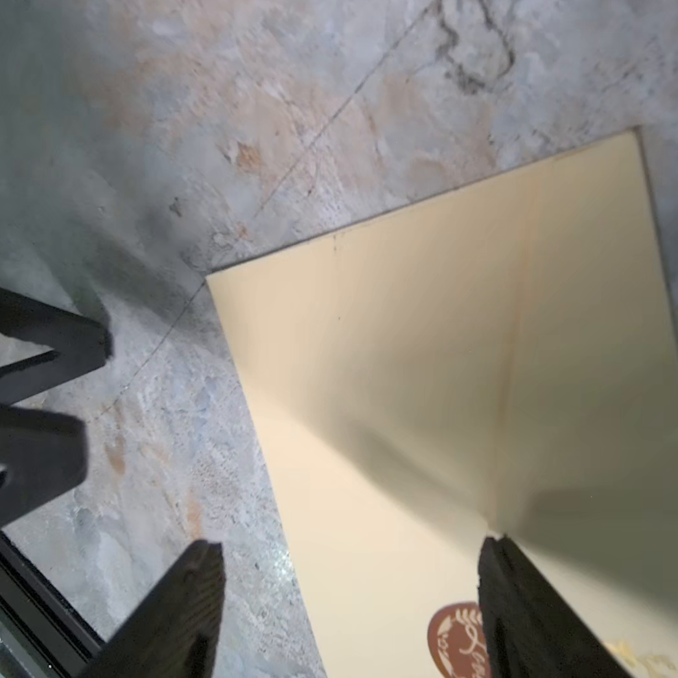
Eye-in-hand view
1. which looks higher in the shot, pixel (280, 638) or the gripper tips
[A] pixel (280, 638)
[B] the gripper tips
B
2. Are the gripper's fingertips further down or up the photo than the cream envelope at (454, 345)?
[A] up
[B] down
B
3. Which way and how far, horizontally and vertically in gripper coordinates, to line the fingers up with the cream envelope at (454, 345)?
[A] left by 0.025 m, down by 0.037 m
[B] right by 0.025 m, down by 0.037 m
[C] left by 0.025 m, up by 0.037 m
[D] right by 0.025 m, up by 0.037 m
D
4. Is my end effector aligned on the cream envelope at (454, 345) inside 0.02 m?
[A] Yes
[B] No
B
